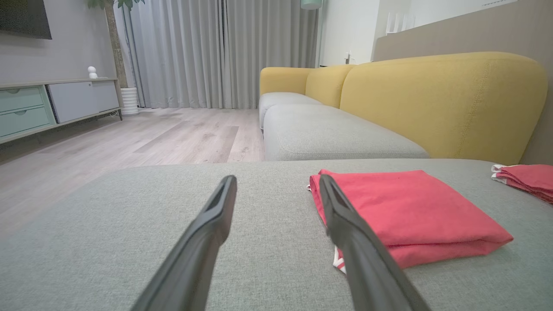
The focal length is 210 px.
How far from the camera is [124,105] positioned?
269.5 centimetres

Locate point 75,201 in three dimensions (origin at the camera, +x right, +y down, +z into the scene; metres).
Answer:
(-0.333, 0.061, 0.335)

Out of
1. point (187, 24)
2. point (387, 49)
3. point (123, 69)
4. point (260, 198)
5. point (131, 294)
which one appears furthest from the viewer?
point (187, 24)

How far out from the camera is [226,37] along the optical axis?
3.23 metres

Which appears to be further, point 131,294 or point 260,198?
point 260,198

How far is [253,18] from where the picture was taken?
3.16 metres

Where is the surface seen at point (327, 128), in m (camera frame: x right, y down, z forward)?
(0.204, -0.145, 0.846)

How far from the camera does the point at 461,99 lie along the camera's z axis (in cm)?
66.7

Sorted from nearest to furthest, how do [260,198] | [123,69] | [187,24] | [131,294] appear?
[131,294] → [260,198] → [123,69] → [187,24]

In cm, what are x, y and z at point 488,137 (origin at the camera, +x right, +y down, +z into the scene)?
(69.0, -8.8, 65.7)

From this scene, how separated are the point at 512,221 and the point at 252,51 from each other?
3653 mm

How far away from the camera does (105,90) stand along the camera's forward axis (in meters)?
2.24

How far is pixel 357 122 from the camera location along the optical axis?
3.279 ft

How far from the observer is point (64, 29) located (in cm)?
202.6

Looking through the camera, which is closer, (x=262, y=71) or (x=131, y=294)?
(x=131, y=294)

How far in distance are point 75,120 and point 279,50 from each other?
2.80m

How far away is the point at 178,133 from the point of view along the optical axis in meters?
2.08

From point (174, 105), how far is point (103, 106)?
1412 mm

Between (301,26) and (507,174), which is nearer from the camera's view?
(507,174)

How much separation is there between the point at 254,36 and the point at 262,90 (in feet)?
3.72

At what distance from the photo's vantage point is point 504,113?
0.63 metres

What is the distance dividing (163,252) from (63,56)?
2990 millimetres

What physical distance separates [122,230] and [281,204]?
8.23 inches
